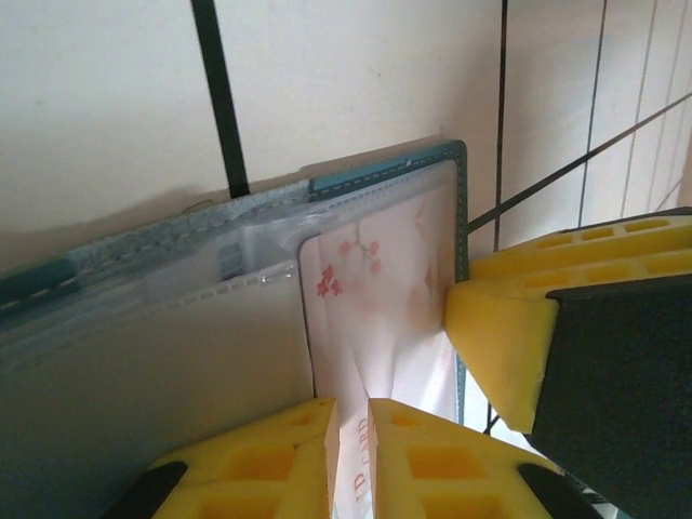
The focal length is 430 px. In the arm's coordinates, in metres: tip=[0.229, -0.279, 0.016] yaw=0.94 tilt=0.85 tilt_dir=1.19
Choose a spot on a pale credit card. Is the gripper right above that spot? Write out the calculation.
Pale credit card: pixel (378, 292)
Going straight down, the gripper lands at: (338, 411)
Gap right in the picture ≈ 0.015 m
Gap up in the picture ≈ 0.024 m
Picture right, in the arm's axes = (cos(yaw), sin(yaw)) = (cos(0.94), sin(0.94)) = (0.590, 0.808)
Picture up, in the arm's axes = (-sin(yaw), cos(yaw)) = (-0.808, 0.590)
Move = gap right * picture right + gap up * picture up = 0.015 * (0.590, 0.808) + 0.024 * (-0.808, 0.590) = (-0.011, 0.026) m
Target = tip + move = (0.229, -0.279) + (-0.011, 0.026) = (0.218, -0.253) m
Length of the move = sqrt((-0.011)^2 + 0.026^2) = 0.028 m
Lined up (within 0.02 m)? 0.028 >= 0.02, so no
